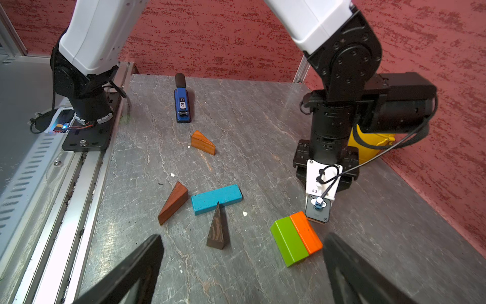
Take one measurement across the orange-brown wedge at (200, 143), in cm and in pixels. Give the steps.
Real span ≈ 6.4 cm
Opposite edges: (192, 135), (213, 155)
Span in the image = sqrt((213 - 192)^2 + (155 - 135)^2) = 29 px
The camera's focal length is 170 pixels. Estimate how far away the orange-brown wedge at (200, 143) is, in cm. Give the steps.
Distance = focal length * real span / span in the image = 170 * 6.4 / 29 = 37.5 cm
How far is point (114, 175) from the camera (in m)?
0.32
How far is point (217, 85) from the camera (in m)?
0.62
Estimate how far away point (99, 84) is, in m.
0.32
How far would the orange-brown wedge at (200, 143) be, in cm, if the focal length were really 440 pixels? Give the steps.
Distance = focal length * real span / span in the image = 440 * 6.4 / 29 = 97.1 cm
